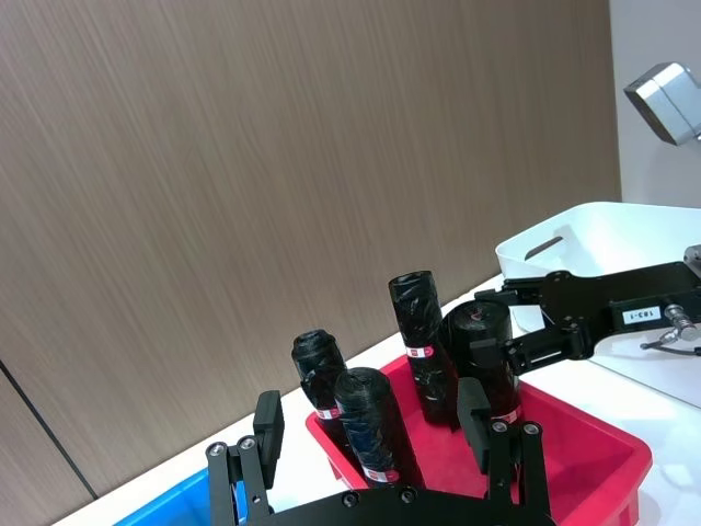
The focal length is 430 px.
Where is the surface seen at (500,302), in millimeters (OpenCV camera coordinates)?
(119, 37, 348)

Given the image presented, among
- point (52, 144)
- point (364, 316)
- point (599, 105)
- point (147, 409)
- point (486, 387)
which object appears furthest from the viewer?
point (599, 105)

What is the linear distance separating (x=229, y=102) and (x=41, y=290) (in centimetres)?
29.0

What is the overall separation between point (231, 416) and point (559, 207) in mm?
651

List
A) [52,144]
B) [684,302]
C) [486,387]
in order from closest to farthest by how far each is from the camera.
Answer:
[684,302] → [486,387] → [52,144]

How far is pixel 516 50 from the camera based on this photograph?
0.67 m

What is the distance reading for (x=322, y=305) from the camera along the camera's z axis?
605 millimetres

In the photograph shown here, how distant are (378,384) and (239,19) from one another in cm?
43.5

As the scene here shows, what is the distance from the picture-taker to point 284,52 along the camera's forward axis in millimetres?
520

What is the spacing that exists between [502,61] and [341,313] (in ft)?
1.51

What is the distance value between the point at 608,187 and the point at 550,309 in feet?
2.18

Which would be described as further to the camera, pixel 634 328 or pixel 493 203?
pixel 493 203

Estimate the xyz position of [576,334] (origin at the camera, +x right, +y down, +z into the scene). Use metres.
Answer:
(0.142, 0.049, 0.272)

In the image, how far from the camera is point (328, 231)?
23.18 inches

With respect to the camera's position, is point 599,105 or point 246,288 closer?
point 246,288

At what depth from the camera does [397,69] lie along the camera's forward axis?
0.59m

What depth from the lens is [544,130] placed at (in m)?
0.73

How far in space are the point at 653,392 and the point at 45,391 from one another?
637 mm

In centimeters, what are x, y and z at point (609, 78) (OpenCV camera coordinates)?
(46.6, -32.4, 77.5)

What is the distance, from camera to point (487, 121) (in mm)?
674

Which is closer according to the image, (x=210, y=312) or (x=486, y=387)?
(x=486, y=387)

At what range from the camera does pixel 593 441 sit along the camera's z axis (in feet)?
1.09

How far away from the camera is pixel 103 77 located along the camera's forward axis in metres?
0.44
